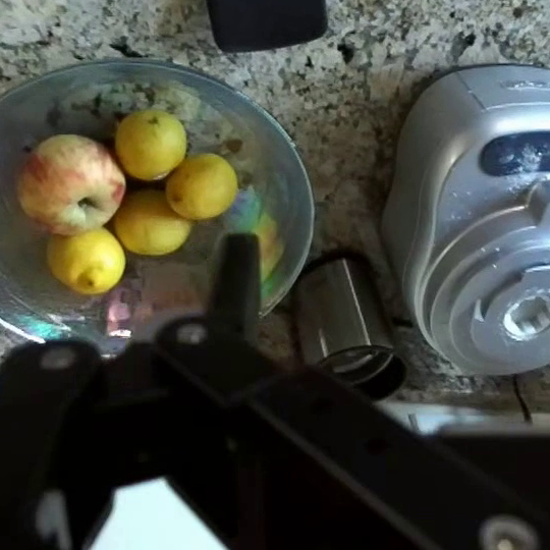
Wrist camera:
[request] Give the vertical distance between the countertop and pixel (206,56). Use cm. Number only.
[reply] 0.0
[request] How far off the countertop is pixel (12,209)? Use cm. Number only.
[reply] 5.9
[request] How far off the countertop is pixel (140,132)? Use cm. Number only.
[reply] 4.8
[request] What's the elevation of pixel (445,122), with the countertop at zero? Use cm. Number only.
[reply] 8.4
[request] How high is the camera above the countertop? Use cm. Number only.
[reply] 60.6
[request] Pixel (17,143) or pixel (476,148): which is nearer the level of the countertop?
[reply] pixel (17,143)
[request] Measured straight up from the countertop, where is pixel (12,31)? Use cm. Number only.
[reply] 0.0
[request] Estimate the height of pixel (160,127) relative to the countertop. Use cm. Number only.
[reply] 4.6
